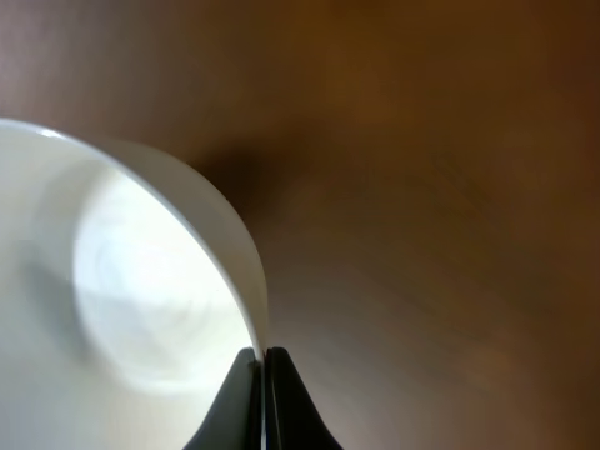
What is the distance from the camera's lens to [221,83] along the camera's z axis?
15.7cm

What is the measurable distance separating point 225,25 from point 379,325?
14.0 centimetres

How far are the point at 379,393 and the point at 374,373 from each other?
0.011 metres

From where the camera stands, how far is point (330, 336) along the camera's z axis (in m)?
0.188

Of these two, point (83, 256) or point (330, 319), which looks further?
point (330, 319)

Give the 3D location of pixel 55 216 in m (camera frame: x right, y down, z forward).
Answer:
(-0.086, -0.003, 0.135)

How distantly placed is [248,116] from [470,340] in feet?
0.443

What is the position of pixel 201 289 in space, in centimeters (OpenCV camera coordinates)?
(-3.5, 2.3, 14.1)

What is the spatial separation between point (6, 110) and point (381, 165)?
0.163 metres

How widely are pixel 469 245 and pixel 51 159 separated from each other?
0.157 m

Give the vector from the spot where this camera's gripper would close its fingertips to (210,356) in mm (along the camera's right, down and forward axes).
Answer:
(-23, 14, 49)

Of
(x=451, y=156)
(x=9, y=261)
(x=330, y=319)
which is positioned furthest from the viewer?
(x=330, y=319)

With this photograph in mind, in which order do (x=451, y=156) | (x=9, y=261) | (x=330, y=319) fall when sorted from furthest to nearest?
(x=330, y=319) → (x=451, y=156) → (x=9, y=261)

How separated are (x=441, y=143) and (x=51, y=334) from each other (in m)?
0.162

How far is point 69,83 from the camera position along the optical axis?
0.531 ft

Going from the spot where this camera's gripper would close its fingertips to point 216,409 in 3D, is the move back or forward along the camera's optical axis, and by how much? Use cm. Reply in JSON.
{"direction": "back", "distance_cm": 3.0}

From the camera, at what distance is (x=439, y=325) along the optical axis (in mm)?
182

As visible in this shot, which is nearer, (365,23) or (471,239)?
(365,23)

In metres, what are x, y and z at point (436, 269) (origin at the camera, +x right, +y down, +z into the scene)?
(0.056, 0.018, 0.174)

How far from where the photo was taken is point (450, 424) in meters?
0.197

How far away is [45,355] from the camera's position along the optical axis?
13.8 centimetres

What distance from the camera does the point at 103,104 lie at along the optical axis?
163mm

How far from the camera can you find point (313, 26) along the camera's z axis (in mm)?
149

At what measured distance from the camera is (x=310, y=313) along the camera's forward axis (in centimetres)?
18.5

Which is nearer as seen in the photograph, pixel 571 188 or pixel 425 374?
pixel 571 188

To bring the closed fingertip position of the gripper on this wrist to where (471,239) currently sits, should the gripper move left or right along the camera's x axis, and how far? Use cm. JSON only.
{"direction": "right", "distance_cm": 7.7}

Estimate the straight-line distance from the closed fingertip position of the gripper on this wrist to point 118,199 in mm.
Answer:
80
